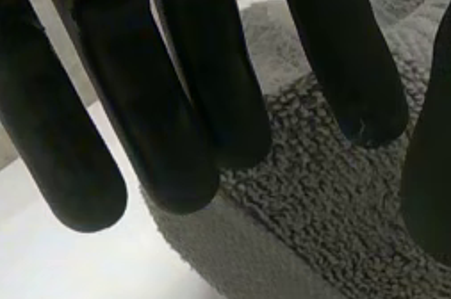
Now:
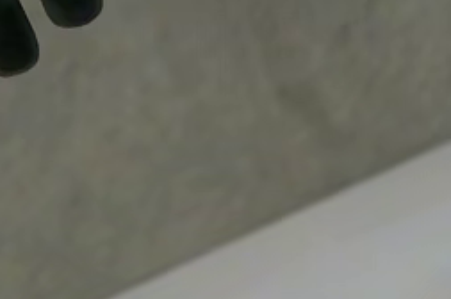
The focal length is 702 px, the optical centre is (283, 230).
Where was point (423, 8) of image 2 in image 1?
out of view
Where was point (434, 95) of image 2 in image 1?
out of view
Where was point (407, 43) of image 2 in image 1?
out of view
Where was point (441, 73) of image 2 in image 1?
out of view
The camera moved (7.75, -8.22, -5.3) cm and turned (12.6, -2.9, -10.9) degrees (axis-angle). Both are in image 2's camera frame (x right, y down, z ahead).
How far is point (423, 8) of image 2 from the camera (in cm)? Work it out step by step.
Same point in image 1: out of view, so can't triangulate
Depth ≈ 72.3 cm
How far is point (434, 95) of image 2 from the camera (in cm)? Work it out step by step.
Same point in image 1: out of view, so can't triangulate
Depth ≈ 74.3 cm
